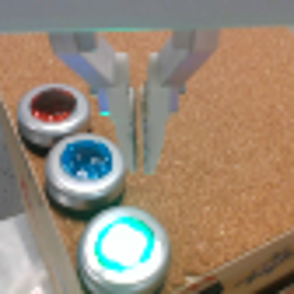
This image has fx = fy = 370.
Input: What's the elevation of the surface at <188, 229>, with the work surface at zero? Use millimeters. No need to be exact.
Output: 0 mm
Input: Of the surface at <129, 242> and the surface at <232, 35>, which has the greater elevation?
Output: the surface at <129, 242>
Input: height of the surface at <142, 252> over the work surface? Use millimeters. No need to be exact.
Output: 38 mm
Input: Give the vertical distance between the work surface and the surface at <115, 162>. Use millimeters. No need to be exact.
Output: 40 mm
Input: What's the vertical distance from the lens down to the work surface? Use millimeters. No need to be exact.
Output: 285 mm
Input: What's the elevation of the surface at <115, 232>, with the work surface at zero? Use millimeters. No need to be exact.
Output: 39 mm
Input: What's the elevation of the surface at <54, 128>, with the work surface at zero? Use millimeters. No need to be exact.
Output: 39 mm
